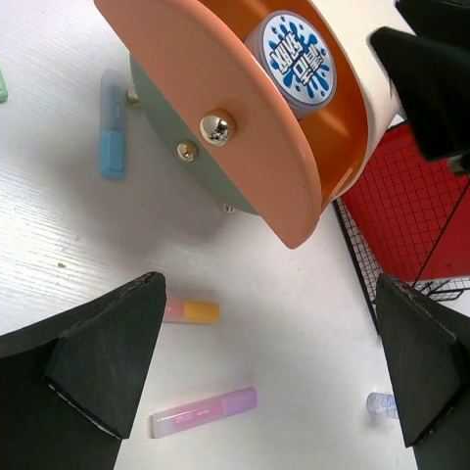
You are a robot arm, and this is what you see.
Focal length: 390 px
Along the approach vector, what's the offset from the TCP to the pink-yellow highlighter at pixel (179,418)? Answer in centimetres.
2 cm
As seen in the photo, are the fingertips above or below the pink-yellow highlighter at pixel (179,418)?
above
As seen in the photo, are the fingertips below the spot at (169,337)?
no
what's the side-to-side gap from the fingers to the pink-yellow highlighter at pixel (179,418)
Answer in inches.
left by 4 in
